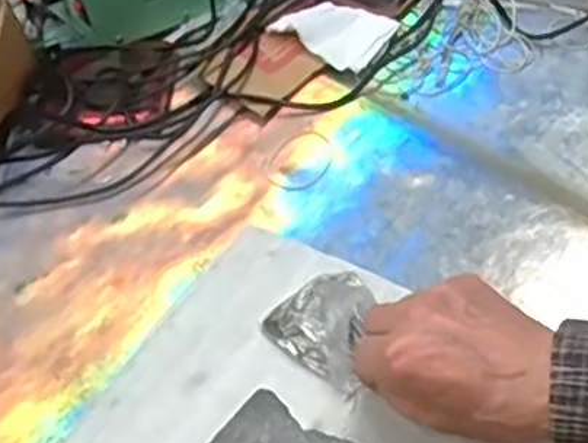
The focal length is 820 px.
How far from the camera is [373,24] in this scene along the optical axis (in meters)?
0.646

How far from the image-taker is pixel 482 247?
0.495 m

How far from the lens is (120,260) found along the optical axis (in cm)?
55.4

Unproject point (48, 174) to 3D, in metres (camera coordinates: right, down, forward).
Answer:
(-0.168, -0.033, 0.614)

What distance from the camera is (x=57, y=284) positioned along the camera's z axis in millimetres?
553

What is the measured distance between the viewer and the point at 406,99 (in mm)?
608

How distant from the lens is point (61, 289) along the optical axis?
55.0cm

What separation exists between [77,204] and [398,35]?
0.269m

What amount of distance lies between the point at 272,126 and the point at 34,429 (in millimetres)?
247

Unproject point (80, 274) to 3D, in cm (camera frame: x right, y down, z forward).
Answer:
(-13.3, 3.4, 55.5)

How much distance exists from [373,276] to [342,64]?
189 mm

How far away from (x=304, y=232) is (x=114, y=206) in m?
0.137

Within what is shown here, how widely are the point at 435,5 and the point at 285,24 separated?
12.7 cm

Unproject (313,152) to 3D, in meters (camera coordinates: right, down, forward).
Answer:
(0.014, -0.047, 0.565)

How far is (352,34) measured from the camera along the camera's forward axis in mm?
636

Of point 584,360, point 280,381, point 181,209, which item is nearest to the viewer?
point 584,360

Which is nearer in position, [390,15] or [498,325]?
[498,325]

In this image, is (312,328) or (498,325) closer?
(498,325)

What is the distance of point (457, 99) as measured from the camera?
1.967 ft

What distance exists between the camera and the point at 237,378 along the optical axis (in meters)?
0.475

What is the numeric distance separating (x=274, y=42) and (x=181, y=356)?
10.12 inches

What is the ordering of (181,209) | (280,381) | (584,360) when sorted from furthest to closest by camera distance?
(181,209)
(280,381)
(584,360)

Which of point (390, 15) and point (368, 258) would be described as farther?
point (390, 15)
